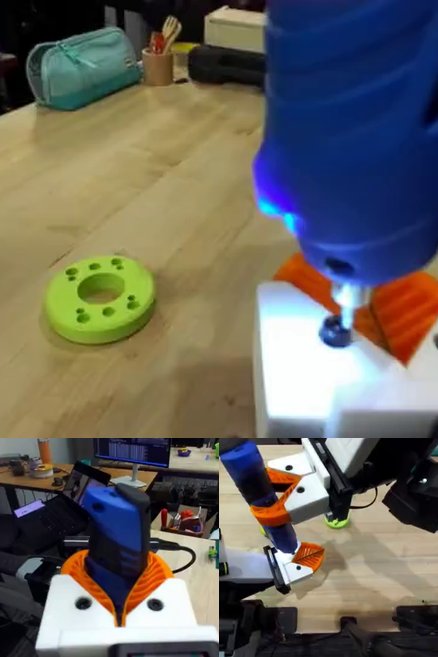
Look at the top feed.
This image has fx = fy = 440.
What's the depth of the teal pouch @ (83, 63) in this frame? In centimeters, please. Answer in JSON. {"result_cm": 71.5}
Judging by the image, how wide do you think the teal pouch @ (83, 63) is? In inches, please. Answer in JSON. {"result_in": 4.3}
